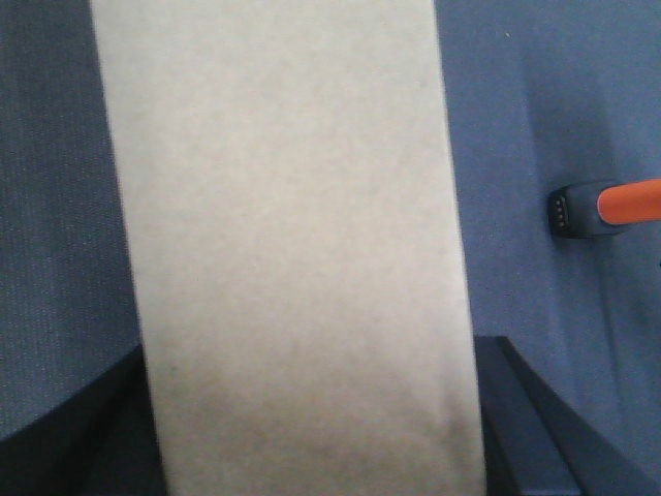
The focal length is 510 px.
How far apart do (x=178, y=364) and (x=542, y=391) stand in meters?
0.06

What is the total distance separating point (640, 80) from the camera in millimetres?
490

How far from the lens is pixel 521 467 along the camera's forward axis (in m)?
0.07

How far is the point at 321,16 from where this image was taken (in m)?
0.08

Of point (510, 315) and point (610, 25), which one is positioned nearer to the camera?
point (510, 315)

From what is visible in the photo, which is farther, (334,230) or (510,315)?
(510,315)

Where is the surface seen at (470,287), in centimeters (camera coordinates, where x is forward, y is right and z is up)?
(31.8, 9.4, -3.9)

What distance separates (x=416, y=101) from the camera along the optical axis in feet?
0.26

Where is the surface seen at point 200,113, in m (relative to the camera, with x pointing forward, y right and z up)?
(0.077, -0.018, 0.017)

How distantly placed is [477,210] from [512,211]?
1.39 inches

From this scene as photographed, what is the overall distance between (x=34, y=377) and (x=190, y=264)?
22.0 cm

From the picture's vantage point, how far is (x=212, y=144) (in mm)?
77

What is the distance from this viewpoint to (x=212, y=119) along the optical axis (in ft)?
0.25

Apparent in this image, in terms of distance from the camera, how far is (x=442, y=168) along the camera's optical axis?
79 mm

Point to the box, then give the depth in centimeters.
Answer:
(288, 238), 7.7 centimeters

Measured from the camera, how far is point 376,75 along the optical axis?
78 mm

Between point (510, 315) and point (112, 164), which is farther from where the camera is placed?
point (510, 315)

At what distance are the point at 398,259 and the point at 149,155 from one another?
0.04 meters
